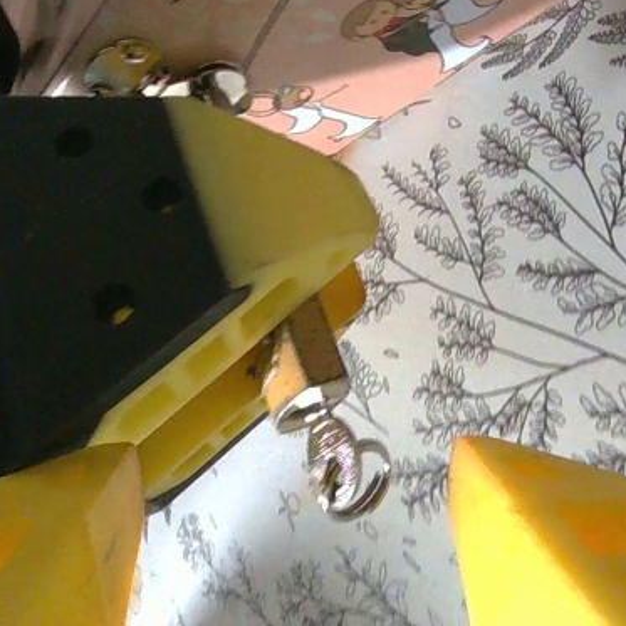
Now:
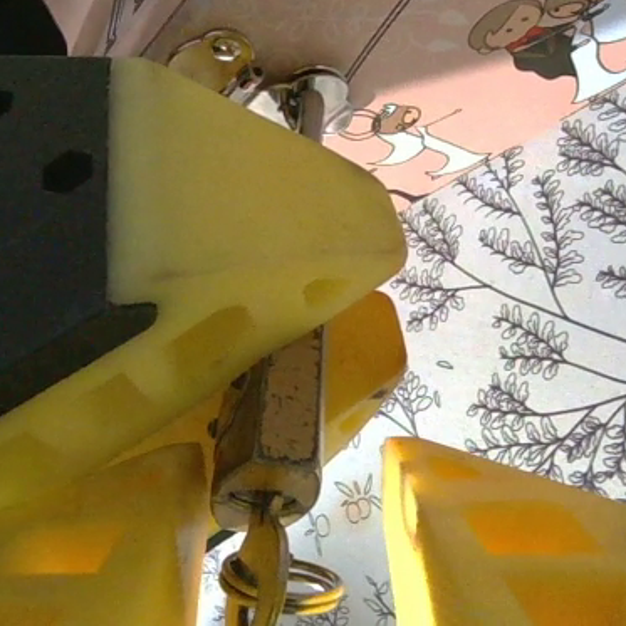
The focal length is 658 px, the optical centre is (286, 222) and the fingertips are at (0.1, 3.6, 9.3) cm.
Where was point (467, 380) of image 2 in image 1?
[411, 366]
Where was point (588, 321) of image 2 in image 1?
[511, 311]
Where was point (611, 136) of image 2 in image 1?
[524, 140]
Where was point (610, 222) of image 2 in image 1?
[525, 220]
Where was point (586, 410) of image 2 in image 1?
[513, 390]
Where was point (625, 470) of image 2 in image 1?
[547, 441]
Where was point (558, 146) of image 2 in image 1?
[478, 149]
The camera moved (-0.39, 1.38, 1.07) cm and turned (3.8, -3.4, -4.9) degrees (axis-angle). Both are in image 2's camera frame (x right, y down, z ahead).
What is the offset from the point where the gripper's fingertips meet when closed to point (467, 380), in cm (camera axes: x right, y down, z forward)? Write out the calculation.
Same point in image 1: (411, 366)
Lens distortion: small
Corrected for the turn = (411, 366) rotated by (-3.8, 3.4, 4.9) degrees = (439, 427)
Parallax in y = 427 - 380 = 47 px
Pixels from centre = 427 - 222 = 205 px
Depth = (focal length × move down - pixels from centre × move ahead) / parallax = (658 × 1.38 - 205 × 1.07) / 47 = (908.04 - 219.35) / 47 = 688.69 / 47 = 14.7 cm
Right of the camera = (x - centre x) × depth / focal length = (467 - 286) × 14.7 / 658 = 4.0 cm
Down from the camera = (y - centre y) × depth / focal length = (380 - 222) × 14.7 / 658 = 3.5 cm
Offset = (right, down, depth) - fingertips = (4.0, 3.5, 14.7) - (0.1, 3.6, 9.3) = (3.9, -0.1, 5.4) cm
Between the fingers? no
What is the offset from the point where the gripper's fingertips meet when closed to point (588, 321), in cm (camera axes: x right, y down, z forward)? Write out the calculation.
Same point in image 1: (511, 311)
Lens distortion: small
Corrected for the turn = (511, 311) rotated by (-3.8, 3.4, 4.9) degrees = (548, 380)
Parallax in y = 380 - 321 = 59 px
Pixels from centre = 380 - 222 = 158 px
Depth = (focal length × move down - pixels from centre × move ahead) / parallax = (658 × 1.38 - 158 × 1.07) / 59 = (908.04 - 169.06) / 59 = 738.98 / 59 = 12.5 cm
Right of the camera = (x - centre x) × depth / focal length = (588 - 286) × 12.5 / 658 = 5.7 cm
Down from the camera = (y - centre y) × depth / focal length = (321 - 222) × 12.5 / 658 = 1.9 cm
Offset = (right, down, depth) - fingertips = (5.7, 1.9, 12.5) - (0.1, 3.6, 9.3) = (5.6, -1.7, 3.2) cm
Between the fingers? no
